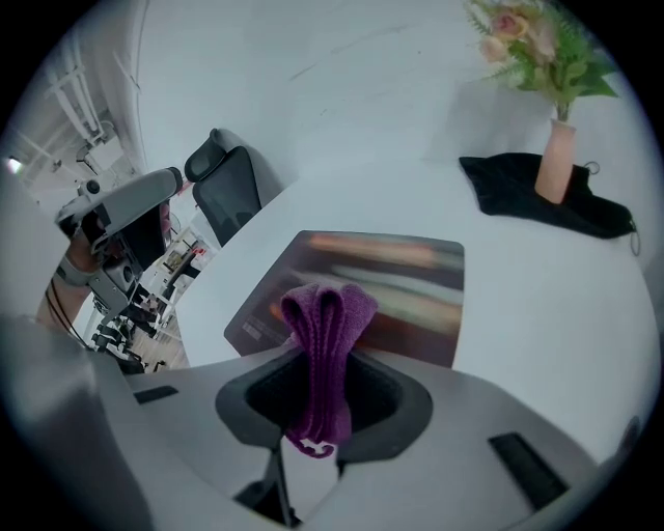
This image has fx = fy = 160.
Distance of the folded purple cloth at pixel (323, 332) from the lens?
approx. 9 centimetres
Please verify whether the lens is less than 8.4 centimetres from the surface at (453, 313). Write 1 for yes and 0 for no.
0
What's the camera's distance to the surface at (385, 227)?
approx. 21 centimetres
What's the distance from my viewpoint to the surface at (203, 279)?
approx. 32 centimetres
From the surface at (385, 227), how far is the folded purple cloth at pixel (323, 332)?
approx. 17 centimetres
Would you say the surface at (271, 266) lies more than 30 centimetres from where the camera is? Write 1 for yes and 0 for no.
0
